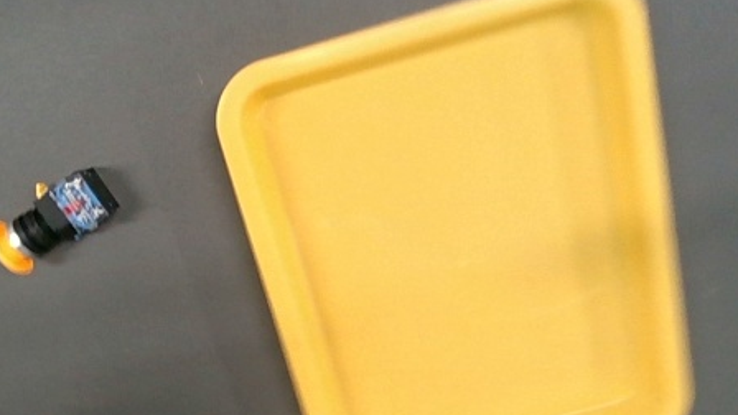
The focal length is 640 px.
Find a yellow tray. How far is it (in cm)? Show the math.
Location: (448, 175)
Opposite edges: (272, 306), (667, 190)
Apparent span = sqrt((667 - 272)**2 + (306 - 190)**2) = 412 px
Actual span ~ 26.5 cm
Depth = focal length * actual span / apparent span = 640 * 26.5 / 412 = 41.2 cm
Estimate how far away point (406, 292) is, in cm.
44.7
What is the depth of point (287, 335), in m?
0.428
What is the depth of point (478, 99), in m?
0.411
